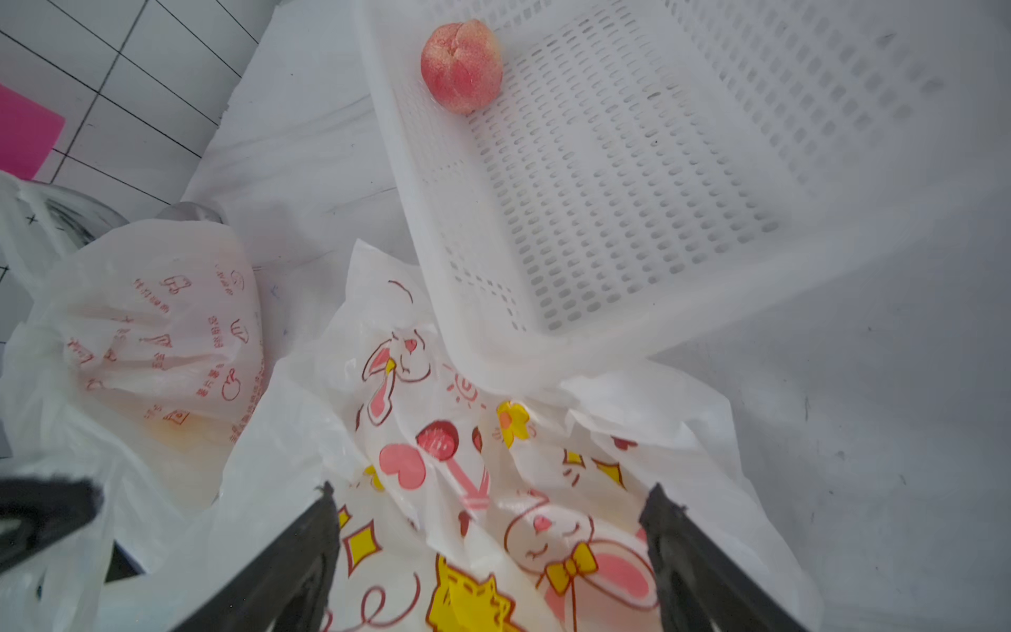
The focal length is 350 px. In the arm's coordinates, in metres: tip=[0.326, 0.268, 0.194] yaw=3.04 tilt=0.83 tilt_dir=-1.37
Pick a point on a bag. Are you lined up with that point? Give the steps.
Bag: pixel (489, 492)
Going straight down, the gripper lands at: (555, 479)
Gap right in the image ≈ -0.035 m
Gap up in the image ≈ -0.007 m
Image right, in the arm's axes = (cos(yaw), sin(yaw)) = (cos(3.04), sin(3.04)) = (-0.995, 0.101)
Image up, in the arm's axes = (-sin(yaw), cos(yaw)) = (-0.101, -0.995)
Move = gap right × image right + gap up × image up = -0.035 × (-0.995, 0.101) + (-0.007) × (-0.101, -0.995) = (0.036, 0.003) m
Target = tip + move = (0.326, 0.268) + (0.036, 0.003) = (0.362, 0.271) m
Length of the move = √(0.036² + 0.003²) = 0.036 m
Lined up (within 0.02 m)? 0.036 ≥ 0.02, so no
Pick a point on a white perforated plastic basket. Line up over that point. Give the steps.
White perforated plastic basket: pixel (703, 152)
Going straight down, the gripper lands at: (555, 479)
Gap right in the image ≈ 0.118 m
Gap up in the image ≈ 0.218 m
Image right, in the arm's axes = (cos(yaw), sin(yaw)) = (cos(3.04), sin(3.04)) = (-0.995, 0.101)
Image up, in the arm's axes = (-sin(yaw), cos(yaw)) = (-0.101, -0.995)
Move = gap right × image right + gap up × image up = 0.118 × (-0.995, 0.101) + 0.218 × (-0.101, -0.995) = (-0.139, -0.205) m
Target = tip + move = (0.326, 0.268) + (-0.139, -0.205) = (0.187, 0.063) m
Length of the move = √((-0.139)² + (-0.205)²) = 0.248 m
Lined up already (within 0.02 m)? 0.248 ≥ 0.02, so no
